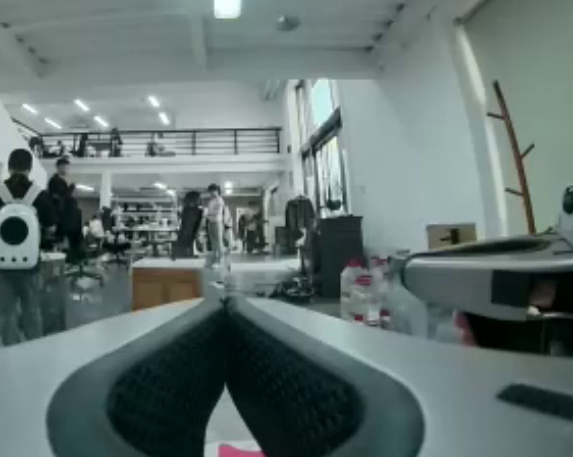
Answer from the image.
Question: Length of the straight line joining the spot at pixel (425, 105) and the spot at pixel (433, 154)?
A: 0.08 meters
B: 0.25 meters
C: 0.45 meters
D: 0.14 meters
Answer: C

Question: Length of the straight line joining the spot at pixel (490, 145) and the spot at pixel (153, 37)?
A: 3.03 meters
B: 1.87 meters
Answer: A

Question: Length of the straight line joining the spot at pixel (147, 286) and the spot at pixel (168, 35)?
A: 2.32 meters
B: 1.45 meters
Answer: A

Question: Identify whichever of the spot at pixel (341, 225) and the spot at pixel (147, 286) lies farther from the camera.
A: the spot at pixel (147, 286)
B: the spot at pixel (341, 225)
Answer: B

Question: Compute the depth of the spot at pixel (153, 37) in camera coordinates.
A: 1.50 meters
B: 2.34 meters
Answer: B

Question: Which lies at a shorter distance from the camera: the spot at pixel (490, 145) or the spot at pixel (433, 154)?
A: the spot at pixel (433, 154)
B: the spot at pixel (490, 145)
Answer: B

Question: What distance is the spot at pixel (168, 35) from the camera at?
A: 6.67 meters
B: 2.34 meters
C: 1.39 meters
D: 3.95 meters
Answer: B

